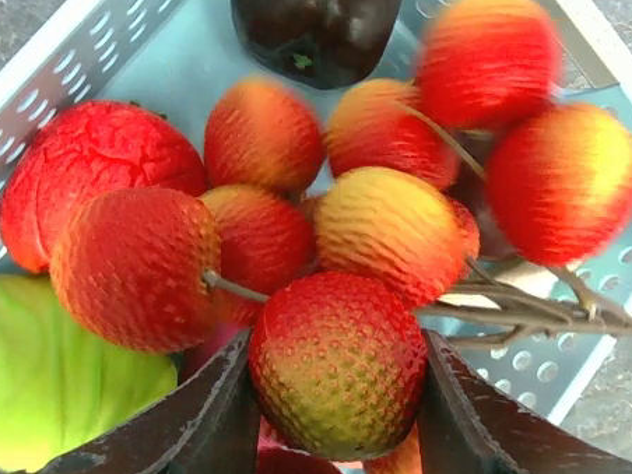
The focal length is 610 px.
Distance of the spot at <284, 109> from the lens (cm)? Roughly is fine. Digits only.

20

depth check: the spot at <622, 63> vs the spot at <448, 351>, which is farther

spot at <622, 63>

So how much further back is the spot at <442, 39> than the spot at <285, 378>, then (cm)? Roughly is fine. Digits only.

7

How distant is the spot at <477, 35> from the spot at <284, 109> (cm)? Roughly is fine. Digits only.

6

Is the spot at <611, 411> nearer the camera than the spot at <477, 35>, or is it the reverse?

spot at <477, 35>

